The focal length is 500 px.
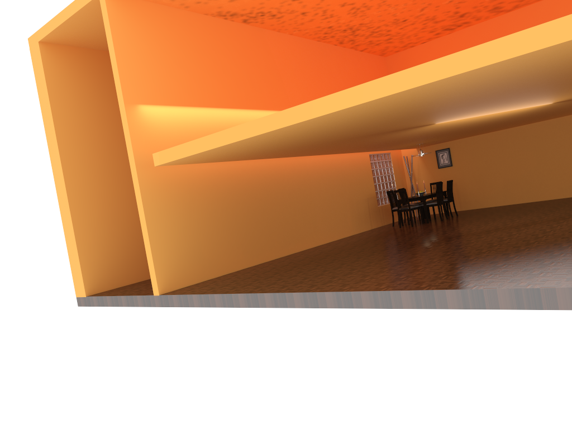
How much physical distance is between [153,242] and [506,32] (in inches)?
355

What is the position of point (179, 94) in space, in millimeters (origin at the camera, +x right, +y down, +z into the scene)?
(-1608, -1810, 7485)

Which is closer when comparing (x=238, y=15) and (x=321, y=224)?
(x=238, y=15)

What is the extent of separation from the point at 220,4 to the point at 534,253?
5.81m

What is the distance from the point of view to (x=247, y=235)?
824cm

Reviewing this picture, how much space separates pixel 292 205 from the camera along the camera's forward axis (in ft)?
30.3

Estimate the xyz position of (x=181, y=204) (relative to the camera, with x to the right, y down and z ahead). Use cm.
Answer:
(-153, -15, 728)

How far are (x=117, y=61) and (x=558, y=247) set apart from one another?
5887mm

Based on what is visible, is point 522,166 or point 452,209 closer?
point 522,166

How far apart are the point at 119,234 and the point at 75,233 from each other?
0.79m

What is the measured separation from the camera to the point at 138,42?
23.1 ft

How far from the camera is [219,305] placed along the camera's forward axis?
6037 mm

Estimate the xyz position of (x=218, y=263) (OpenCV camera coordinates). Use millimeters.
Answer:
(-1044, 767, 7685)

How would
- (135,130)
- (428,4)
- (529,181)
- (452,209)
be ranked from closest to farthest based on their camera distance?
(135,130) < (428,4) < (529,181) < (452,209)

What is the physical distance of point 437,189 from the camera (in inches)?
406

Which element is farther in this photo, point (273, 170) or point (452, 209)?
point (452, 209)

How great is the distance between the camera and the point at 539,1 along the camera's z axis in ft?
34.3

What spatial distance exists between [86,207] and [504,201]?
8.94 m

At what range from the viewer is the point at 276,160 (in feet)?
29.6

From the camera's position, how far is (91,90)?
861 centimetres

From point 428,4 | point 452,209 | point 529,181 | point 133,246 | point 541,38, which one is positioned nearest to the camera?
point 541,38

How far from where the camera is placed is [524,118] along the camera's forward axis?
29.9 ft

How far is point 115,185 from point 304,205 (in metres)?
3.45
